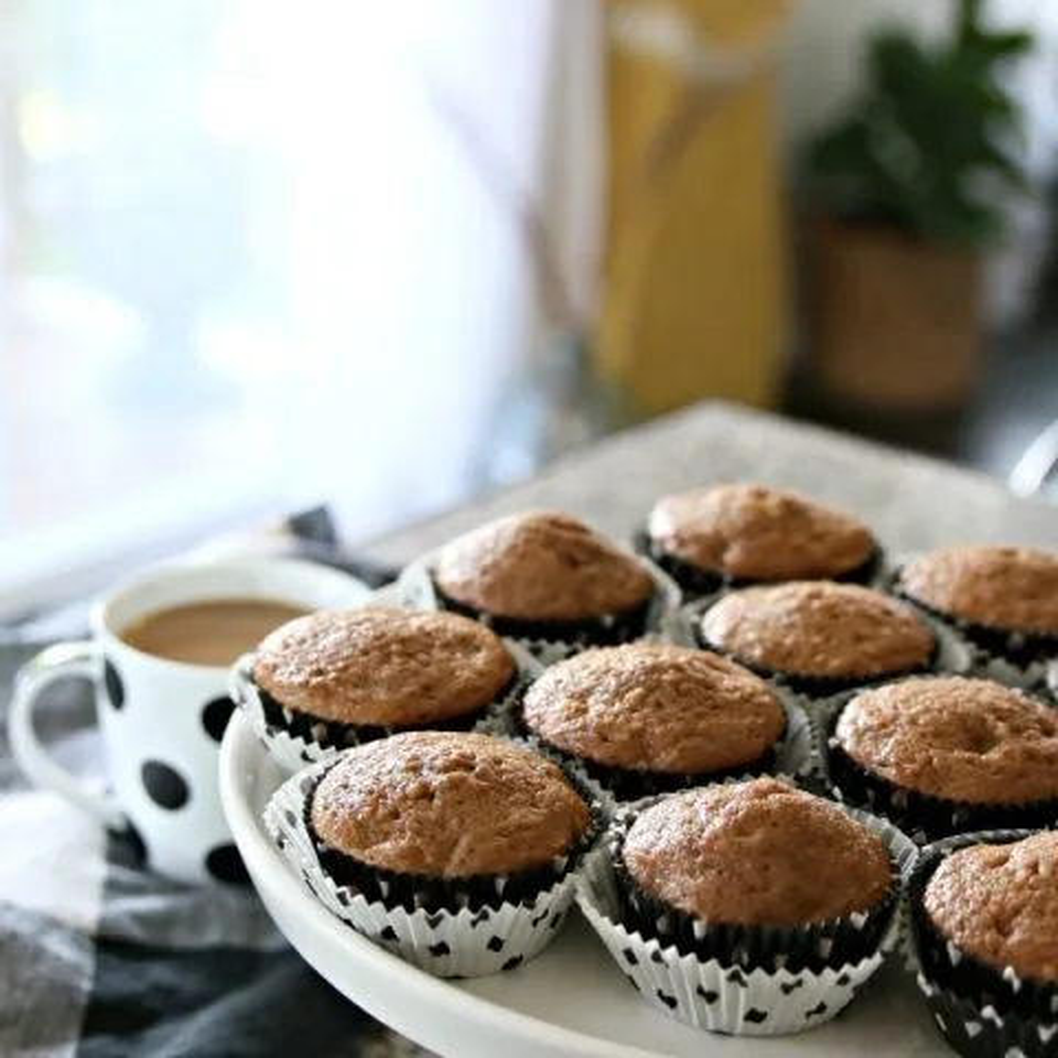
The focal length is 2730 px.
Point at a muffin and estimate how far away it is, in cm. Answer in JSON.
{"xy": [746, 902], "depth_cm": 62.3}
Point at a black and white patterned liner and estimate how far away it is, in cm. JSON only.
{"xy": [724, 979], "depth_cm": 61.8}
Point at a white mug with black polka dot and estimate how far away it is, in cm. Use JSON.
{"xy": [164, 713], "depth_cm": 74.7}
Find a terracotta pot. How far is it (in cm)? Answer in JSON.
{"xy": [893, 318], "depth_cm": 220.7}
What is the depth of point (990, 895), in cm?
62.1
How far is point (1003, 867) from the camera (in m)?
0.629
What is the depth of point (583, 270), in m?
1.808
